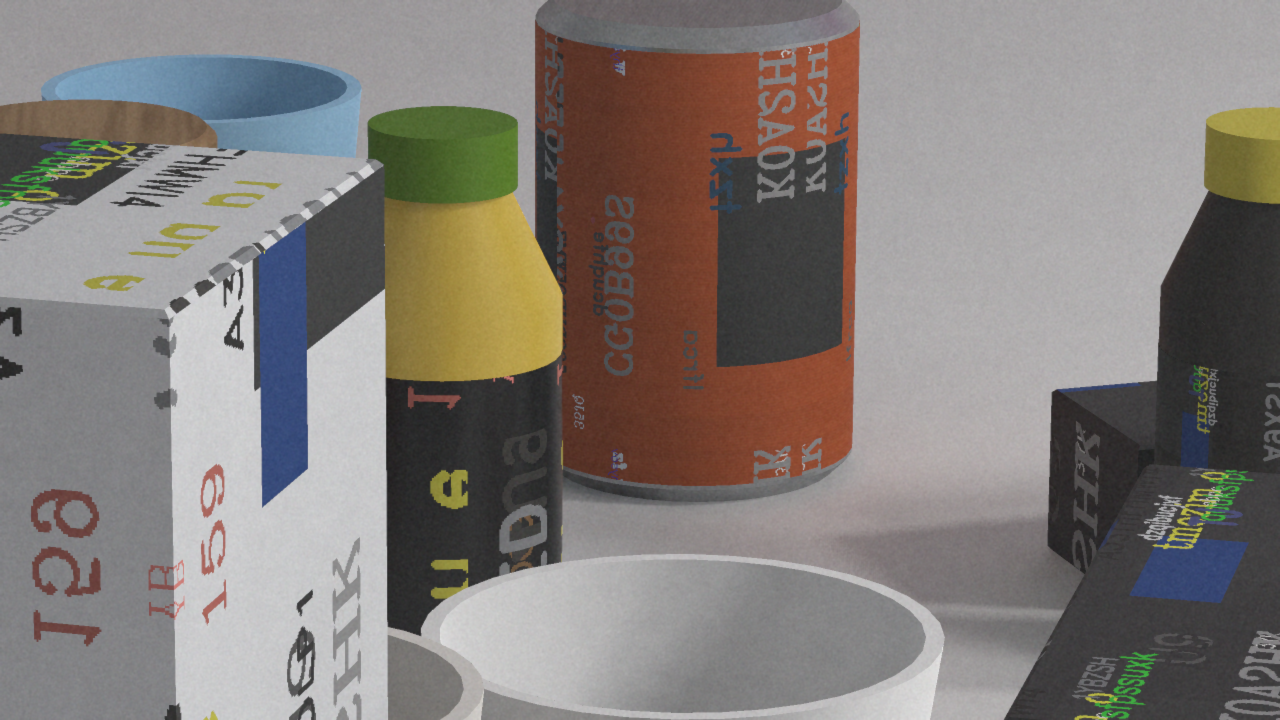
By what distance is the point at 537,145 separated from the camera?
1.21m

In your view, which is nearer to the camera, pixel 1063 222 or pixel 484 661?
pixel 484 661

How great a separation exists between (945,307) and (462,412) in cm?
34.5

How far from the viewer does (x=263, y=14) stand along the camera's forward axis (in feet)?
5.67

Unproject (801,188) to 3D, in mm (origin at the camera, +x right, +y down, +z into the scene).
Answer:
(36, -39, 1191)

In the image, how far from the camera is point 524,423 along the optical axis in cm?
105.6

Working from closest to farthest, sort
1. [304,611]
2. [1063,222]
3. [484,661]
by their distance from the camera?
[304,611]
[484,661]
[1063,222]

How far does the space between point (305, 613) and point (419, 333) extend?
0.44m

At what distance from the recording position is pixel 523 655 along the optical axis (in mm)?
877

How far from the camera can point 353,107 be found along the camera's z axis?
1113 mm

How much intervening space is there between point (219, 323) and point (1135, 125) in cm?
103.3

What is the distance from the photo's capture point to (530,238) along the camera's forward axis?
106.0 centimetres

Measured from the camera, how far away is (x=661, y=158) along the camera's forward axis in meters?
1.18

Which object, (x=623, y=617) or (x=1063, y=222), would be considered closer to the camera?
(x=623, y=617)

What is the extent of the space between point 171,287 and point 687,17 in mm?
633

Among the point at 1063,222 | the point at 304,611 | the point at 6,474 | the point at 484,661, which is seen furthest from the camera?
the point at 1063,222

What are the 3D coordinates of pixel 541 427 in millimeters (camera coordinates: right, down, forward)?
(-20, 14, 1061)

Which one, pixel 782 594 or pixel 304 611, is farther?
pixel 782 594

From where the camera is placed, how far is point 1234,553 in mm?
597

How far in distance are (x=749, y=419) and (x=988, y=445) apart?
7.9cm

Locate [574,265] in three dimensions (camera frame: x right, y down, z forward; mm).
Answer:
(-15, -21, 1200)

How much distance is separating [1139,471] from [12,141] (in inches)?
20.80

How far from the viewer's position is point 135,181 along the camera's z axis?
0.61 m
